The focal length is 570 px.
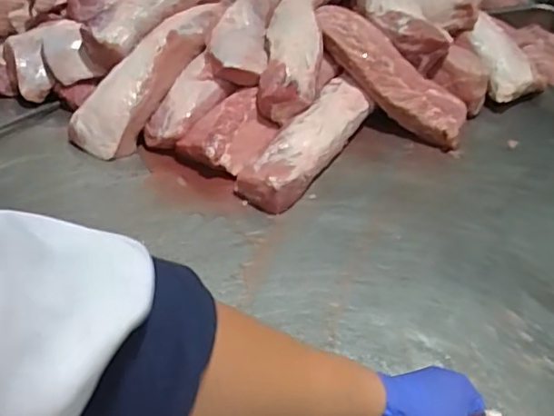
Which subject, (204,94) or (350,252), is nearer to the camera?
(350,252)

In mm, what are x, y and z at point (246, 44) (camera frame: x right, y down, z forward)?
(-55, -293, 1020)

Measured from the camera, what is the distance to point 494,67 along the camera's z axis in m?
1.079

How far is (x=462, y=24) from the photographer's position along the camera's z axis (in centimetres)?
114.1

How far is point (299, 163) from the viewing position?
2.803ft

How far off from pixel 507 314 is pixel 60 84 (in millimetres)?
811

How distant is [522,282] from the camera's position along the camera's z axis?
2.463 ft

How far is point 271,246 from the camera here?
2.579ft

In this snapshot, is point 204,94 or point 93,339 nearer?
point 93,339

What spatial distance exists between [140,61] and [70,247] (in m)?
0.711

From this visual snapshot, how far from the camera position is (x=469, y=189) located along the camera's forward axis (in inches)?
35.73

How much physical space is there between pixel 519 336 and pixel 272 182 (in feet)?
1.233

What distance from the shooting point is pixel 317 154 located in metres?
0.881

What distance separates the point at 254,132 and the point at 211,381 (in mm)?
659

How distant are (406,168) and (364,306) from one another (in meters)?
0.336

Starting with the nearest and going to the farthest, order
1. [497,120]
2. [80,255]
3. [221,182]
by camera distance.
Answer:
[80,255], [221,182], [497,120]

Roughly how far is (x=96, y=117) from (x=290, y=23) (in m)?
0.376

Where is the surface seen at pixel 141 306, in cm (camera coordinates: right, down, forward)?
(-6.6, 4.8, 27.4)

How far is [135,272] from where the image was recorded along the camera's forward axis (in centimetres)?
28.4

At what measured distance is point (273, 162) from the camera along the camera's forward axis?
85.9cm

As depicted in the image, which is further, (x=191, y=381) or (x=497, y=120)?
(x=497, y=120)

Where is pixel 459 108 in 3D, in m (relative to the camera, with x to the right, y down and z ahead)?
(0.328, -0.179, 1.023)

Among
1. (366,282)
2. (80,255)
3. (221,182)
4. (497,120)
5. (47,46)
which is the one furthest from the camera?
(497,120)
